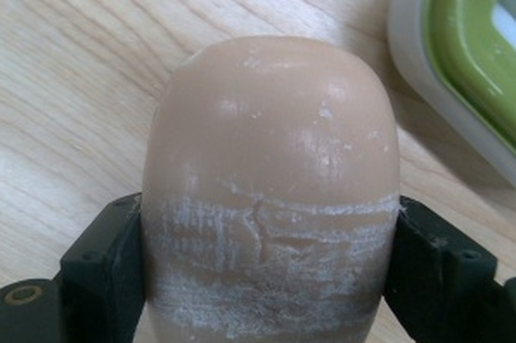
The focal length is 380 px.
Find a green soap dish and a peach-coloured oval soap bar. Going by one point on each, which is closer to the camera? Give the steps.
Green soap dish: at (515, 59), depth ≈ 11.2 cm
Peach-coloured oval soap bar: at (269, 201), depth ≈ 6.9 cm
Depths: 6.9 < 11.2
Closer to the camera: peach-coloured oval soap bar
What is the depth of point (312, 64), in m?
0.067
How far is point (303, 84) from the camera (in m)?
0.066
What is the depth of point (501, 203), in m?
0.134
